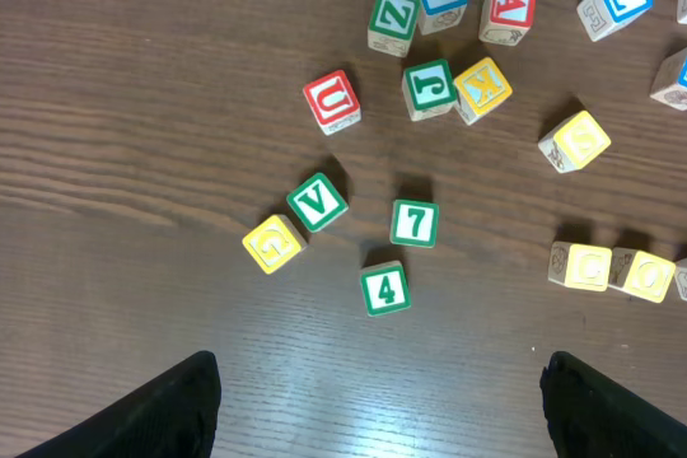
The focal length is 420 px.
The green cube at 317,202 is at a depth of twenty-eight centimetres.
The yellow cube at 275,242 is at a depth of twenty-eight centimetres.
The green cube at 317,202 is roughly three centimetres across.
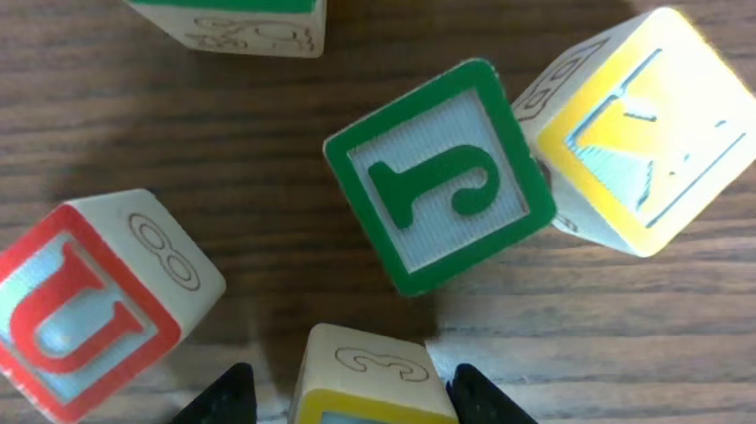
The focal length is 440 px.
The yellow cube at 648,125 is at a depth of seven centimetres.
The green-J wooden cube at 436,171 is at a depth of seven centimetres.
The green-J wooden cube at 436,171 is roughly three centimetres across.
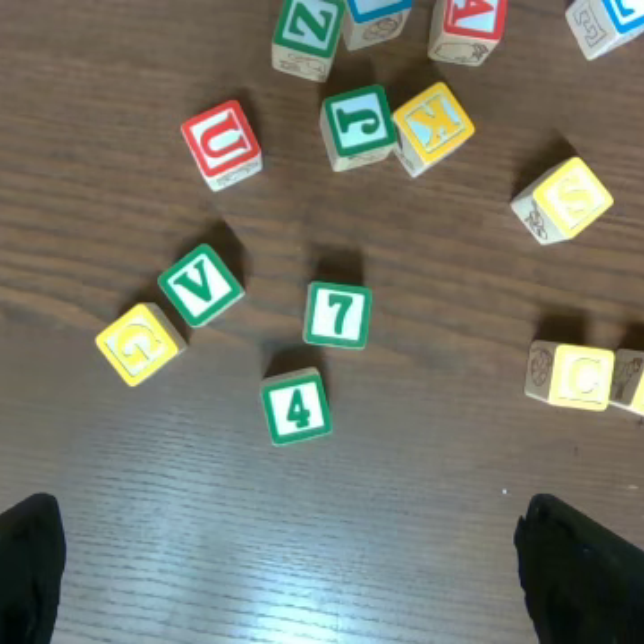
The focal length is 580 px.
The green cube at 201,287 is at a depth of twenty-eight centimetres.
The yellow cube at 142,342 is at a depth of twenty-eight centimetres.
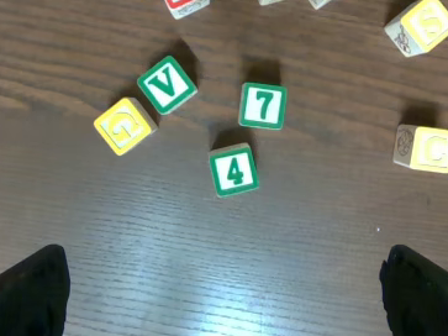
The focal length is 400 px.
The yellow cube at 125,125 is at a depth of twenty-eight centimetres.
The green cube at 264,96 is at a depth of twenty-eight centimetres.
